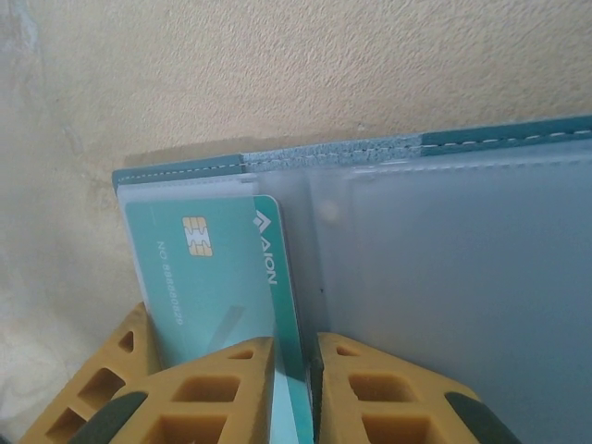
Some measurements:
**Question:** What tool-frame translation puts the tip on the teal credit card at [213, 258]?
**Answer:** The move is 2.3 centimetres to the left, 1.8 centimetres up and 1.6 centimetres forward.

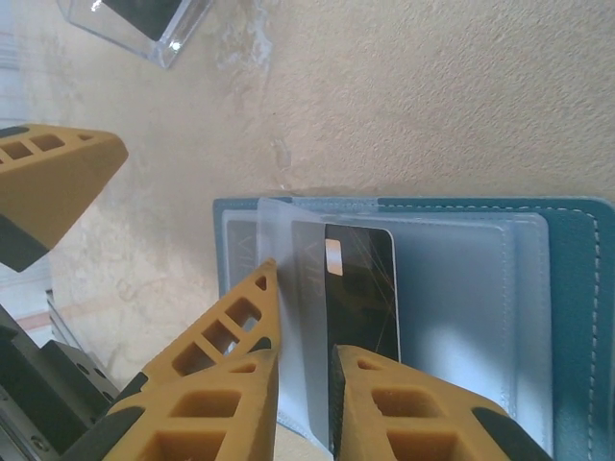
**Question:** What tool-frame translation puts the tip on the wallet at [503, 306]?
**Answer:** The move is 4.8 centimetres to the right, 1.4 centimetres up and 0.6 centimetres forward.

